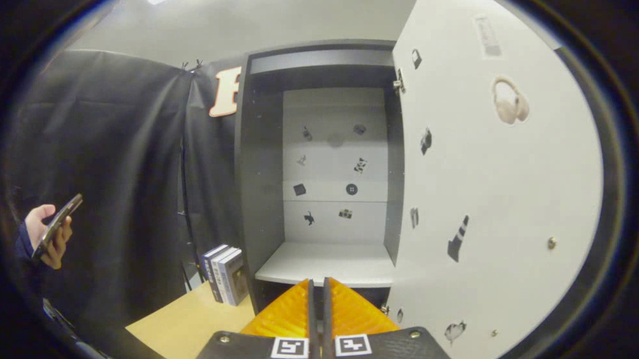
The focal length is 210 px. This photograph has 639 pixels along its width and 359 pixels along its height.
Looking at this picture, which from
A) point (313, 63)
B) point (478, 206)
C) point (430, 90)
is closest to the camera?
point (478, 206)

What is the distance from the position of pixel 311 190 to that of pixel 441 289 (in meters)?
0.53

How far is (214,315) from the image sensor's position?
1.847 feet

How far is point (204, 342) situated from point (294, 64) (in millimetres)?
931

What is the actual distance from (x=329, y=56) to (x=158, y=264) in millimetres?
1203

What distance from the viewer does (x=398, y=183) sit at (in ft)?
1.62

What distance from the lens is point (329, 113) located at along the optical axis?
668 millimetres

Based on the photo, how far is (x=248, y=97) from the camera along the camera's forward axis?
0.43 m

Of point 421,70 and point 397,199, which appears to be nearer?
point 421,70

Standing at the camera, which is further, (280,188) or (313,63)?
(280,188)

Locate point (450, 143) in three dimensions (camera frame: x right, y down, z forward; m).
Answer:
(0.163, -0.056, 0.227)

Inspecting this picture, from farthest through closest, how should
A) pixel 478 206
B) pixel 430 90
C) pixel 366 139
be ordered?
pixel 366 139, pixel 430 90, pixel 478 206

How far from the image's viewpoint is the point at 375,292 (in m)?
0.46

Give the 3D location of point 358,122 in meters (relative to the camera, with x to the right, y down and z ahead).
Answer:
(0.127, -0.214, 0.656)

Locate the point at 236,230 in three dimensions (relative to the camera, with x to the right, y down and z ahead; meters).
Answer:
(-0.398, 0.274, 0.926)

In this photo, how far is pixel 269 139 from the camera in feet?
1.88

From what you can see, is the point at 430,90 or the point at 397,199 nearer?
the point at 430,90

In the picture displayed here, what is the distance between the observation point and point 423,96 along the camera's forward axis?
0.952 ft

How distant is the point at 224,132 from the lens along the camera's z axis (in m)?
0.90

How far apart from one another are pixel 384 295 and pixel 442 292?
1.028 ft

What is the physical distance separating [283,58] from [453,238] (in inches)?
19.53

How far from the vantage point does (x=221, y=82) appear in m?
0.87

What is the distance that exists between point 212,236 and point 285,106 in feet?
2.62
